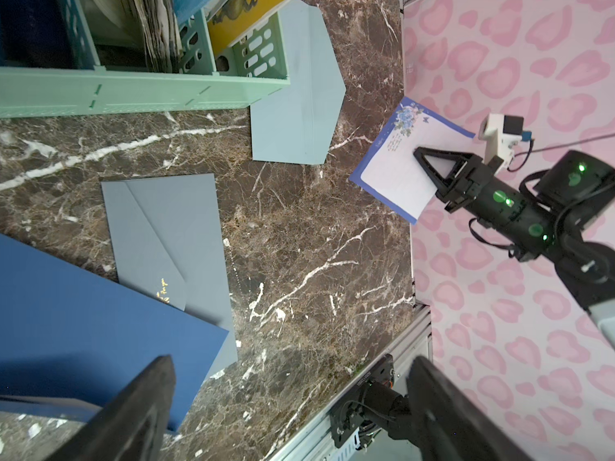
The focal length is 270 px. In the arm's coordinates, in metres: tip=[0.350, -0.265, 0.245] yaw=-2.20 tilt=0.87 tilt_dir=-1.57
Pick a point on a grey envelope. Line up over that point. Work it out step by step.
Grey envelope: pixel (176, 205)
Going straight down, the gripper lands at: (125, 272)
Error right in the image ≈ 0.047 m
Error up in the image ≈ 0.061 m
Image right, in the arm's axes = (cos(yaw), sin(yaw)) = (cos(-2.20), sin(-2.20)) = (-0.589, -0.808)
Image up, in the arm's axes = (-sin(yaw), cos(yaw)) = (0.808, -0.589)
Move = error right · image right + error up · image up = 0.047 · (-0.589, -0.808) + 0.061 · (0.808, -0.589) = (0.022, -0.074) m
Goal = tip + move = (0.350, -0.265) + (0.022, -0.074) = (0.372, -0.339) m
Length of the move = √(0.022² + (-0.074)²) = 0.077 m
Lined up before moving (within 0.02 m)? 0.077 ≥ 0.02, so no
